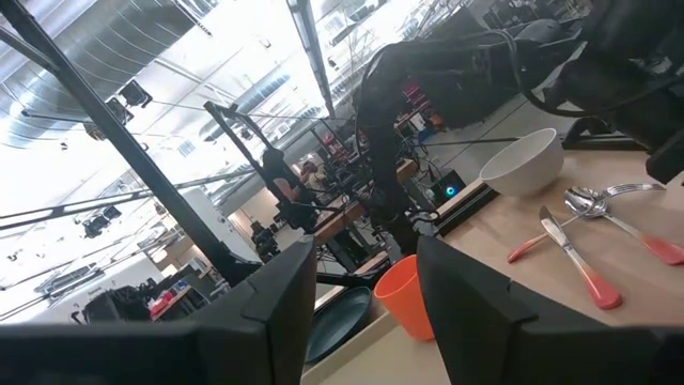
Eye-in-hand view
Prompt: Which way and how far, on each of its three axes, should the hand travel to reach the spoon near 668,251?
Response: right 307 millimetres, down 118 millimetres and forward 195 millimetres

